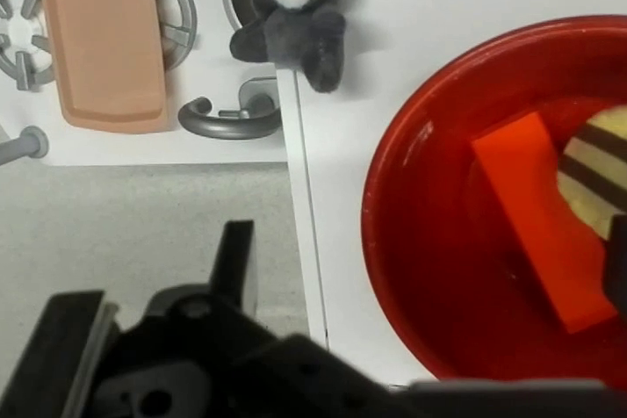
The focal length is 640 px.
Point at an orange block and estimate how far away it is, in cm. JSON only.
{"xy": [547, 224], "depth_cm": 25.8}
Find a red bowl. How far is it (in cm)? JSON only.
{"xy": [424, 157], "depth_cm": 25.5}
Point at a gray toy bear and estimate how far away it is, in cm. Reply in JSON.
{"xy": [297, 34], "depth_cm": 25.7}
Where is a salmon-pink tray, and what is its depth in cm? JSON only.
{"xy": [108, 34], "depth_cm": 72.2}
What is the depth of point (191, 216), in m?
1.301
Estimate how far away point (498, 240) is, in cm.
28.1
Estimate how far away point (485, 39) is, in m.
0.267
